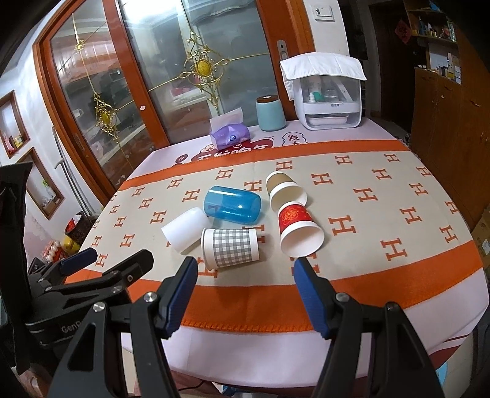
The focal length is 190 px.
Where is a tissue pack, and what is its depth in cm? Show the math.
Position in the image: (228, 136)
Endpoints: (211, 142), (248, 128)
Apparent size = sqrt((248 - 211)^2 + (142 - 128)^2) = 40 px
Actual size ≈ 14.3 cm
Distance from the camera = focal length * actual size / apparent size = 190 * 14.3 / 40 = 67.9 cm
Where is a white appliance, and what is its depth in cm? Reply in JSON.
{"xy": [322, 83], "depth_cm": 51.0}
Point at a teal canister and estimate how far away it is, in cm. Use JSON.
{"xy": [271, 118], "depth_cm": 65.2}
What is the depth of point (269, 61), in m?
0.602
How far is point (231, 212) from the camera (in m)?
0.360
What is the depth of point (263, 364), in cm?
18.9
